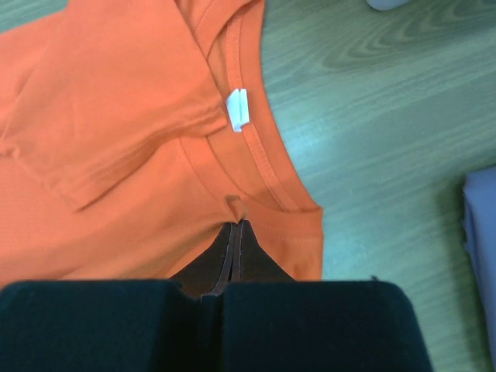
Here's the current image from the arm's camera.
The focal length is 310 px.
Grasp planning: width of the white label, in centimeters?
1.6
